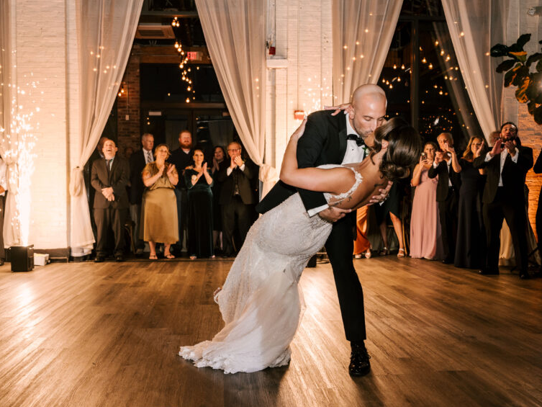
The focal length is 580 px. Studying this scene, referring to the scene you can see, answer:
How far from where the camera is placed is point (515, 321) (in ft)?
12.5

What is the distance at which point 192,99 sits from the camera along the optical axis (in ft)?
41.7

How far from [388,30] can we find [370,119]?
522 cm

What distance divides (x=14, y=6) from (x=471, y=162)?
19.2 feet

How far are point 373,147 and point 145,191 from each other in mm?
5315

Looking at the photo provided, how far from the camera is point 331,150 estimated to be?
9.02 ft

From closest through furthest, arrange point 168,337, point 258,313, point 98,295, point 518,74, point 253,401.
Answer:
point 253,401
point 258,313
point 168,337
point 98,295
point 518,74

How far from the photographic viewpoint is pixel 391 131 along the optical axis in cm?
236

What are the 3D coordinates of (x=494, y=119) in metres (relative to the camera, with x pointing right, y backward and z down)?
(2.85, -7.41, -1.07)

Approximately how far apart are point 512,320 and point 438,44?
5.49 metres

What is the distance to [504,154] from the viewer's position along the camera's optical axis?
583 centimetres

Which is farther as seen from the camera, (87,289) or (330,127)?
(87,289)

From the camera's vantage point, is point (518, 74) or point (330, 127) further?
point (518, 74)

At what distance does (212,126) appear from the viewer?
12044mm

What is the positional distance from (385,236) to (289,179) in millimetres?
5481

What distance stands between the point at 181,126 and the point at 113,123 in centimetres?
149

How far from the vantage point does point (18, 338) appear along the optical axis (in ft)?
11.1

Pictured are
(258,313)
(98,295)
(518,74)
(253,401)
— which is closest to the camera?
(253,401)

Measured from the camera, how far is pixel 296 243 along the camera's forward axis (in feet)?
8.91

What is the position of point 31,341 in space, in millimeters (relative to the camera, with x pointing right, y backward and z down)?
(-1387, -3317, 800)

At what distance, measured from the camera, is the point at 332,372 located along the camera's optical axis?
2.78m

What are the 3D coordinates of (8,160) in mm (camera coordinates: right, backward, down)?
(-3204, -7012, -526)

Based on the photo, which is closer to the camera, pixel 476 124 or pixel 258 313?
pixel 258 313
